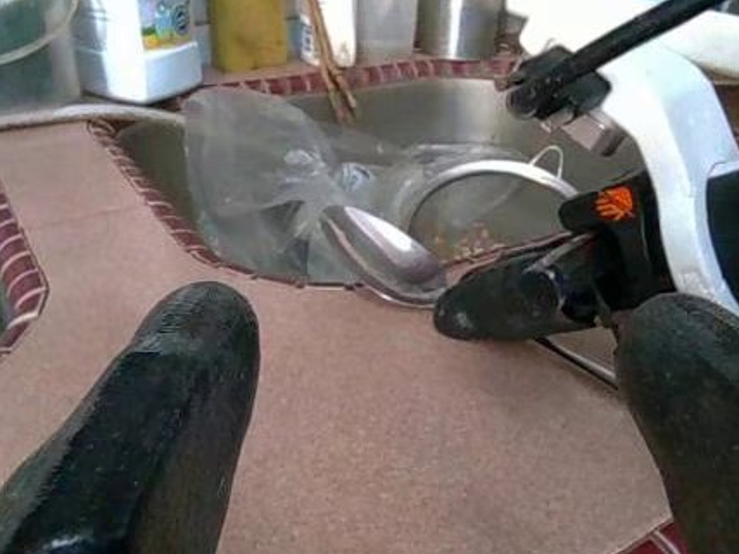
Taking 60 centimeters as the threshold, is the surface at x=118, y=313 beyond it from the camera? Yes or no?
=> No.
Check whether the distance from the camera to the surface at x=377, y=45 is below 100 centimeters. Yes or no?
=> Yes.
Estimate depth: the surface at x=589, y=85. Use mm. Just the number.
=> 184
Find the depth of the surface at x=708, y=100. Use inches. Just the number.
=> 8.1
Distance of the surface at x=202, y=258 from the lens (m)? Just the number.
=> 0.321
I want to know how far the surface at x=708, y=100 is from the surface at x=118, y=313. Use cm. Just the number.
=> 22.6
